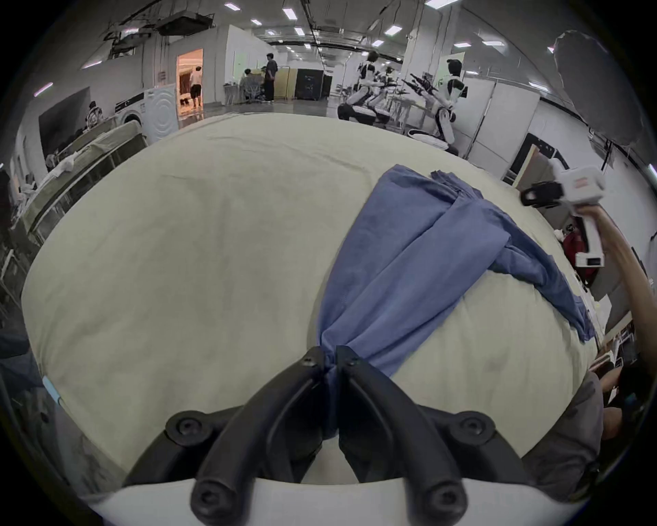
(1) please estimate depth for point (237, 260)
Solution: 16.2 cm.
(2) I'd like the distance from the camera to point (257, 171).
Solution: 27.7 cm.
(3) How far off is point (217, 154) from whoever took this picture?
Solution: 32.3 cm.
